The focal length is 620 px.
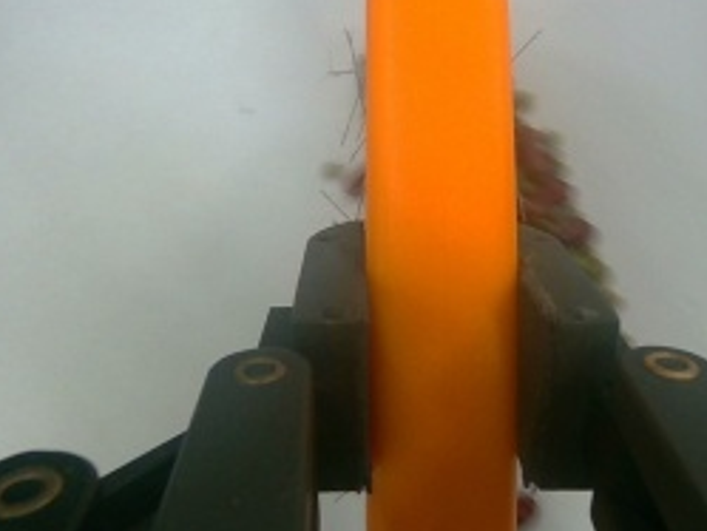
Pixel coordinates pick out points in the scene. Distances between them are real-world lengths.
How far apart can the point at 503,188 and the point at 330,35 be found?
145mm

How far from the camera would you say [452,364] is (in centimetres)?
7.8

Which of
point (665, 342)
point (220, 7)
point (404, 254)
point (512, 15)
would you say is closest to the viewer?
point (404, 254)

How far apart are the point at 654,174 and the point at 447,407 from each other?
0.421 feet

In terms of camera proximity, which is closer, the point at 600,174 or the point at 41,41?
the point at 600,174

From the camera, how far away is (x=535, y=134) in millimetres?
183

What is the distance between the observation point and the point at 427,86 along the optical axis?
0.077 m

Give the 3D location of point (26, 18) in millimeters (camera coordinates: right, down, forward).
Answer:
(-119, -90, 232)

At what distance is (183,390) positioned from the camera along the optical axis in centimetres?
19.4

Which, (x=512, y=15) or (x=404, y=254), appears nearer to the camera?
(x=404, y=254)

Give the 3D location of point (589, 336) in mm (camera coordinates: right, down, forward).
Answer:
(28, 8, 71)

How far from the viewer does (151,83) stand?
0.215 m

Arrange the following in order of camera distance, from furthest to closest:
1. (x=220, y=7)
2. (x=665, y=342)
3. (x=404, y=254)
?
1. (x=220, y=7)
2. (x=665, y=342)
3. (x=404, y=254)

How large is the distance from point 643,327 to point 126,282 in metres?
0.159

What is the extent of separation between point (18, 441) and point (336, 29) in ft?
0.556

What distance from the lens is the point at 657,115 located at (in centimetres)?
17.6

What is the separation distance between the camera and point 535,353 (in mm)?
76

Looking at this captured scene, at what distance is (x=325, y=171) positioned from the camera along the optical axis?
196mm

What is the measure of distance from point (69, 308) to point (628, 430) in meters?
0.189

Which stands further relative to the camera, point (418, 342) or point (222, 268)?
point (222, 268)

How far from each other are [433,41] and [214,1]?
0.530 feet

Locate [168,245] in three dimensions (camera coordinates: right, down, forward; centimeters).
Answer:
(-6.0, -0.6, 20.4)

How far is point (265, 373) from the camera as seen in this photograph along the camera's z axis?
72mm
